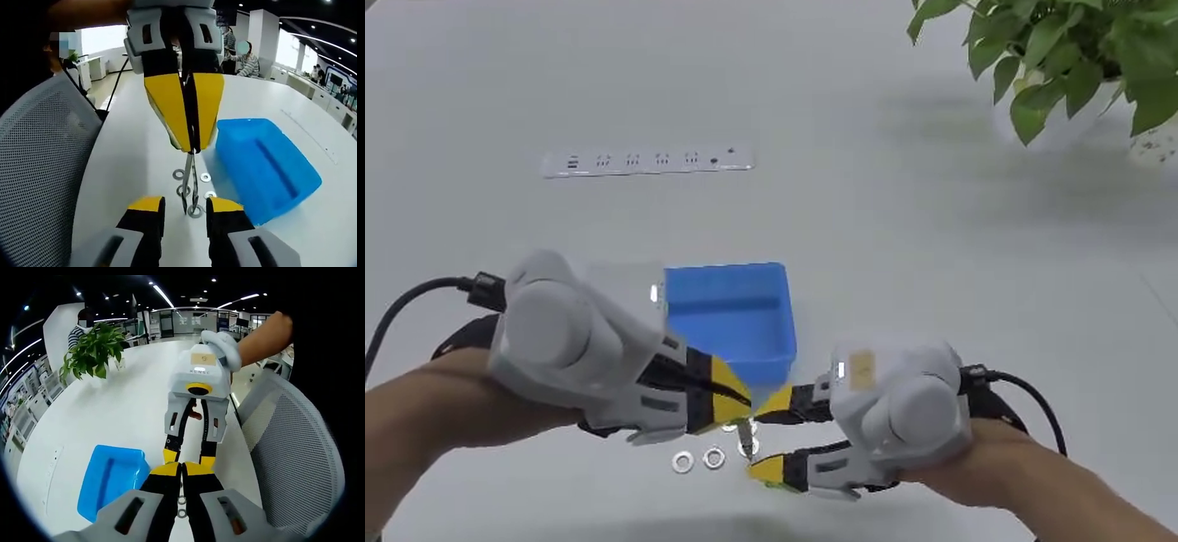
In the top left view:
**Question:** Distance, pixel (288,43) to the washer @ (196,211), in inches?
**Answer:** 231.4

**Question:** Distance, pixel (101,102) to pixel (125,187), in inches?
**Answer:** 94.5

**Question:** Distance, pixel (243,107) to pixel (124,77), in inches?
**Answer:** 139.2

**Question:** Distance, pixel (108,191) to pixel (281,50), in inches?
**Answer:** 218.3

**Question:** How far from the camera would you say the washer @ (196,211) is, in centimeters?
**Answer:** 14.9

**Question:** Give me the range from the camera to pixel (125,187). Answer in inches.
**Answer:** 6.8

